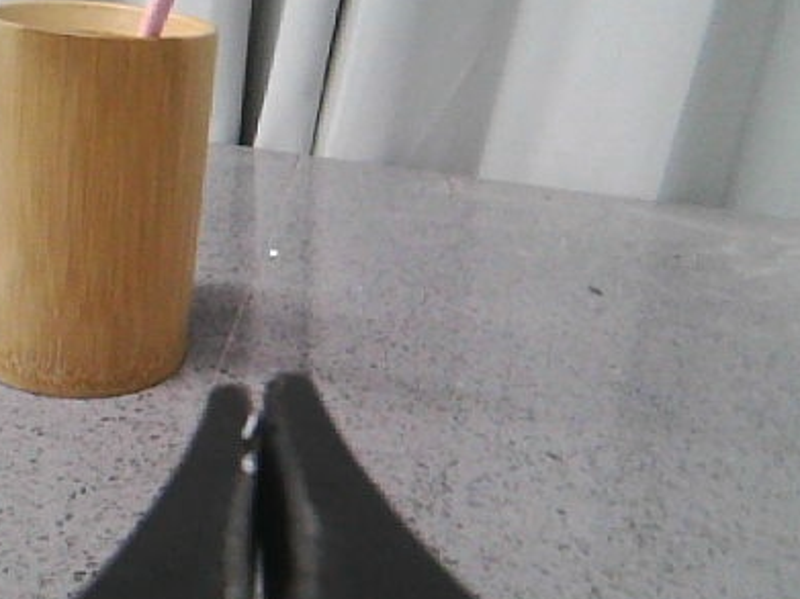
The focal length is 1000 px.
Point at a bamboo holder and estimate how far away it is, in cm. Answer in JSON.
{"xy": [93, 111], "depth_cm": 31.8}
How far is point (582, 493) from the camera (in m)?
0.327
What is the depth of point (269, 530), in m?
0.091
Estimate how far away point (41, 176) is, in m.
0.326
